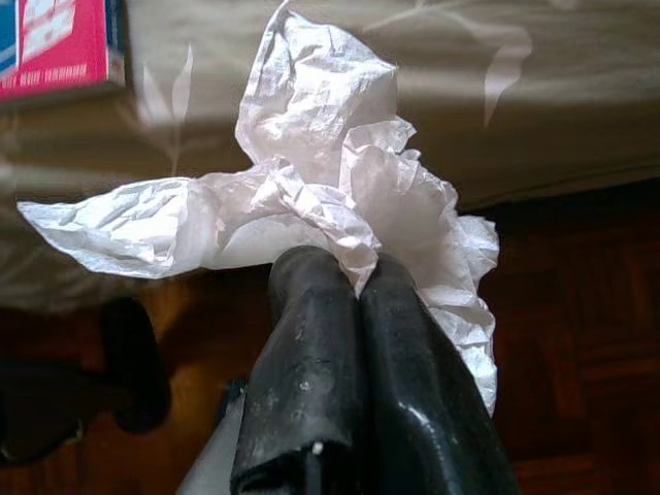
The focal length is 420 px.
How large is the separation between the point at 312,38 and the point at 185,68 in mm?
132

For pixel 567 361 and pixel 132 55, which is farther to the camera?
pixel 567 361

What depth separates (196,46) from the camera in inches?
8.72

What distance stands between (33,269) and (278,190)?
0.307m

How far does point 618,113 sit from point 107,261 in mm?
293

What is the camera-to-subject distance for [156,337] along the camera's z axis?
65.0cm

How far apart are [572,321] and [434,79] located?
1.910ft

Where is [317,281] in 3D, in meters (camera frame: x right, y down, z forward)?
(-0.002, 0.007, 0.070)

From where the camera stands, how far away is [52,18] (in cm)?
21.3

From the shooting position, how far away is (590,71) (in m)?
0.238

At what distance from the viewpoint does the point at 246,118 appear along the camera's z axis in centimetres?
11.9

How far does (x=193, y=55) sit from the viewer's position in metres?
0.222

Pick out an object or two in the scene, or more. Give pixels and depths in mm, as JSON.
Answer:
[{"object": "crumpled white paper", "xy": [309, 175], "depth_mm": 111}]

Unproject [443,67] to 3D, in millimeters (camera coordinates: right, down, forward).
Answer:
(65, -98, 230)

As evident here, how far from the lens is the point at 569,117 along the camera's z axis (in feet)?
0.832

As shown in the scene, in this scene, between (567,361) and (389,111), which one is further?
(567,361)

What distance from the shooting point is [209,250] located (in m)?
0.108

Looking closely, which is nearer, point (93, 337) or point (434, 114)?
point (434, 114)
